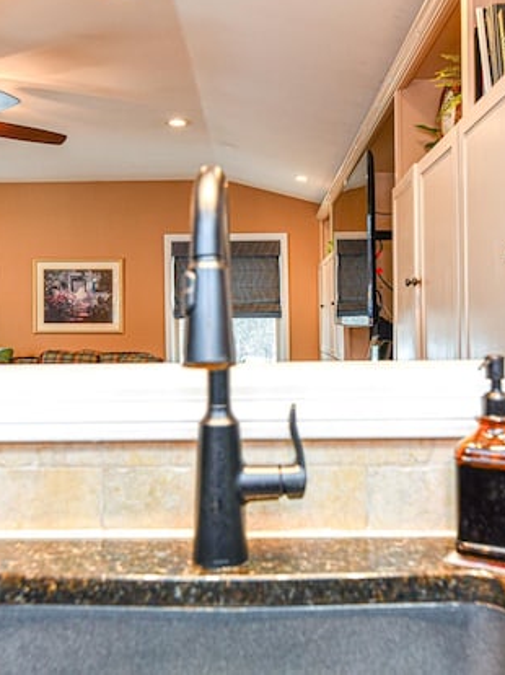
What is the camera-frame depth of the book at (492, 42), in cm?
156.2
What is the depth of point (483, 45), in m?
1.605
